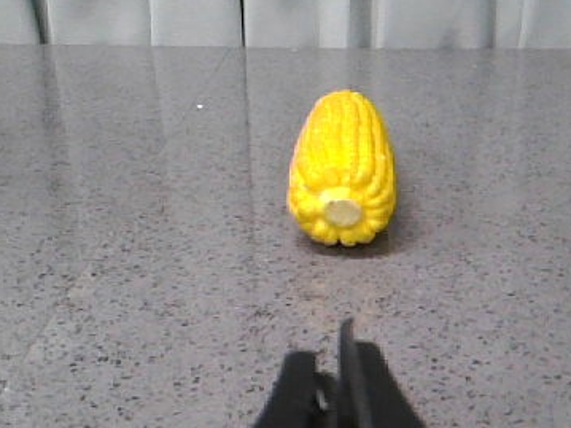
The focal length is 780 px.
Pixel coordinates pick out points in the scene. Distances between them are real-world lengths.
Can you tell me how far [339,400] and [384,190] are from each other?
261 millimetres

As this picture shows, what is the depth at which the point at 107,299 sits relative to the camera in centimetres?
33.3

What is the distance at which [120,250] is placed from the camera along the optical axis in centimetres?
37.3

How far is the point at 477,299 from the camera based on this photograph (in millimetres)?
325

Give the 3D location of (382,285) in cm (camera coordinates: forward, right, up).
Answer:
(33.8, 4.2, -3.1)

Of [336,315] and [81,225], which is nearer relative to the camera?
[336,315]

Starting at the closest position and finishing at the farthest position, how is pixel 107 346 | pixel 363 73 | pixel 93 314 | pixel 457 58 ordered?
pixel 107 346
pixel 93 314
pixel 363 73
pixel 457 58

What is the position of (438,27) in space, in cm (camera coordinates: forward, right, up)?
(74.7, 14.7, 18.0)

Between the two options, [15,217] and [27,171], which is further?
[27,171]

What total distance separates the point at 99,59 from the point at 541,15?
41.5cm

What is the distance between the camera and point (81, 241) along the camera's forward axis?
38.3 centimetres

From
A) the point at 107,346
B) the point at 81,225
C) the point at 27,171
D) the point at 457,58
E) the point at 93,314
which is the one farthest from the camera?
the point at 457,58

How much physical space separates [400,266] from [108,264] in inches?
5.19

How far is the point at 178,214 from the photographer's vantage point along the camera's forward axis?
41.0 cm

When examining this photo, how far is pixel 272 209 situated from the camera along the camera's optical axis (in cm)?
41.4

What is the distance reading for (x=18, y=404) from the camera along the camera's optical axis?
0.891 feet

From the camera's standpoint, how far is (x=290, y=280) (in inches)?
13.50

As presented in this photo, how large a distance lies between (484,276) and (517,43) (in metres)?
0.468

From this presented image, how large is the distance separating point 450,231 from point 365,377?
29.2cm

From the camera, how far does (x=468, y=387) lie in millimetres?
273

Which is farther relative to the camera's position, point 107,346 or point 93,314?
point 93,314

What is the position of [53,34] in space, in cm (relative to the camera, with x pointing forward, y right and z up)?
(77.5, -22.6, 17.6)

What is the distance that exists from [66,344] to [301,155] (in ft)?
0.458
